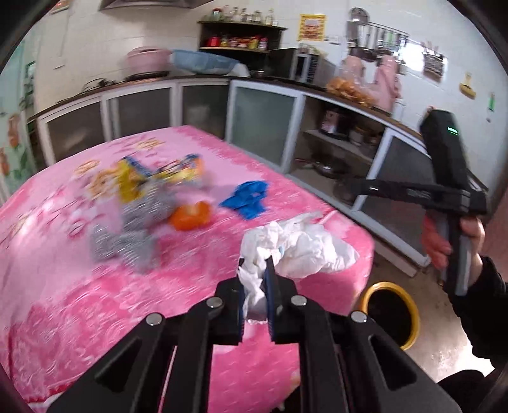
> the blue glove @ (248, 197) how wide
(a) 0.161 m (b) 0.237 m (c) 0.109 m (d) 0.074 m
(d)
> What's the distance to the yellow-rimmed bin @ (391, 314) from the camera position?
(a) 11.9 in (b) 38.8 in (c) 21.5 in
(c)
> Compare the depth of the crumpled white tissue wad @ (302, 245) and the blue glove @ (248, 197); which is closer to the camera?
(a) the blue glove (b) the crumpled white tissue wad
(b)
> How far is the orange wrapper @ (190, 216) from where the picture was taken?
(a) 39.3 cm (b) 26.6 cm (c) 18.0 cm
(b)
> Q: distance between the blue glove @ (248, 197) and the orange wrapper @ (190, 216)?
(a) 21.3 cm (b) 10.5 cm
(b)
